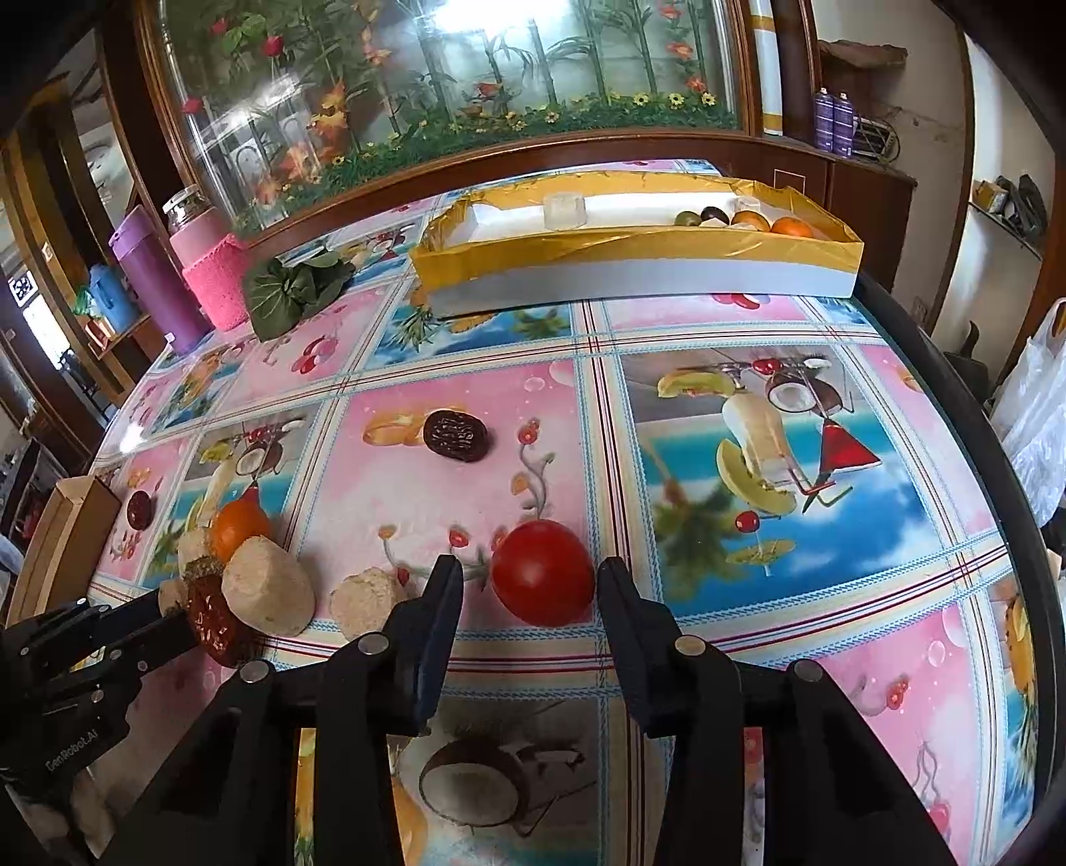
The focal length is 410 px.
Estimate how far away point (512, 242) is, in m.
0.197
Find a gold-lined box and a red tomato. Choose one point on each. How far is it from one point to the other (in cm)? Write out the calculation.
Gold-lined box: pixel (640, 264), depth ≈ 20.4 cm
Red tomato: pixel (543, 581), depth ≈ 10.9 cm
Difference across the image ≈ 15.4 cm
Depth difference = 20.4 - 10.9 = 9.5 cm
Total distance = √(difference across the image² + depth difference²) = √(15.4² + 9.5²) = 18.1 cm
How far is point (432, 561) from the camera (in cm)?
14.4
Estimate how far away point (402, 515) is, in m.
0.160
